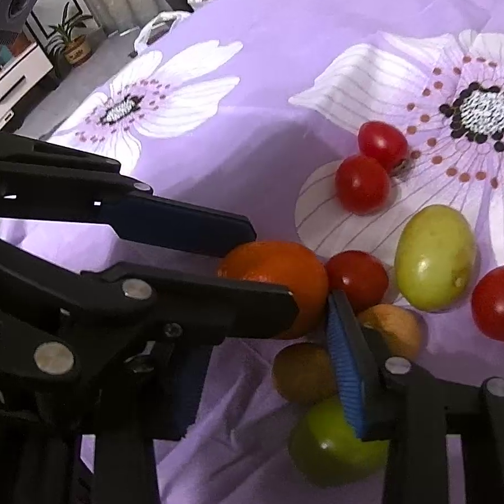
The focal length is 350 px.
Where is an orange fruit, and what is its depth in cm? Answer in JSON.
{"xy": [289, 265], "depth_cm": 11.7}
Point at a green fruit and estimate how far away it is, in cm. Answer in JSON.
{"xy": [435, 260], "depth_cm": 11.9}
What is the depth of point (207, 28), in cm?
37.8
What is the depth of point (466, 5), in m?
0.27
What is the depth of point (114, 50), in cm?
170.5
